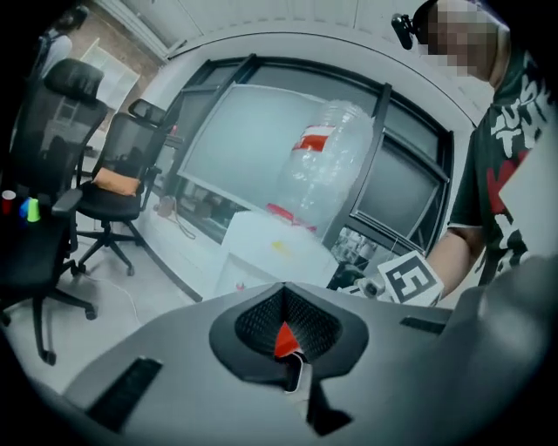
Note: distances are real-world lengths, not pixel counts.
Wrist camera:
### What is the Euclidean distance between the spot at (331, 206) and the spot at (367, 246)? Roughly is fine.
0.81 meters

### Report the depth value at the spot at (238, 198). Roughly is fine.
1.13 meters

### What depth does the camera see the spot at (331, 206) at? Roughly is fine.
0.38 meters

